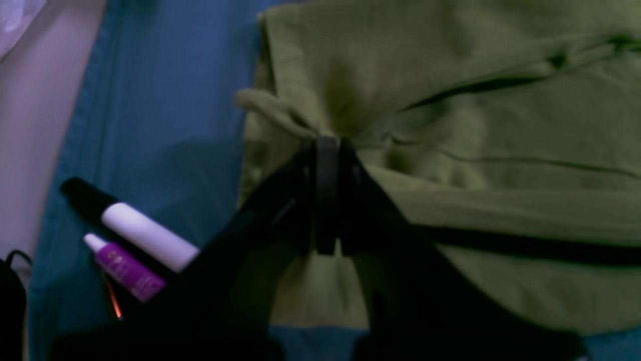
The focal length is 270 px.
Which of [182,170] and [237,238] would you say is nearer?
[237,238]

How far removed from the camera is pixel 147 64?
0.653 ft

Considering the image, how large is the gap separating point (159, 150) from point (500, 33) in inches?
8.73

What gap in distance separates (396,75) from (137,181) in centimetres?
18.1

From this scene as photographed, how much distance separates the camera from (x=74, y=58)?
8.54 inches

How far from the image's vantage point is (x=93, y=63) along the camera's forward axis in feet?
0.68

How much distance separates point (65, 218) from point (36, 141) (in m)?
0.08

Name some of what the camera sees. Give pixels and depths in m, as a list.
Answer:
- marker (135, 227): 0.164 m
- small purple tube (125, 265): 0.160 m

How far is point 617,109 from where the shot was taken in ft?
0.43

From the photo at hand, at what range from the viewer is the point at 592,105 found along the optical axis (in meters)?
0.13

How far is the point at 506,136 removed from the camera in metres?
0.14

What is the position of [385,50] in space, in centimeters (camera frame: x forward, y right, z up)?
(16.2, 3.5, 7.9)

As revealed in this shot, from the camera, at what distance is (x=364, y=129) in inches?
5.83

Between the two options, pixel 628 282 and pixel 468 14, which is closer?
pixel 628 282

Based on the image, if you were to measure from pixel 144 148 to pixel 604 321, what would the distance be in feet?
0.89

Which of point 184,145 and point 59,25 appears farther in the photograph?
point 59,25

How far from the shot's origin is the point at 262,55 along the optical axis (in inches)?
7.20

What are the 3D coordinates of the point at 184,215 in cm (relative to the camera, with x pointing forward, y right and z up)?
(17.6, -9.1, -2.1)
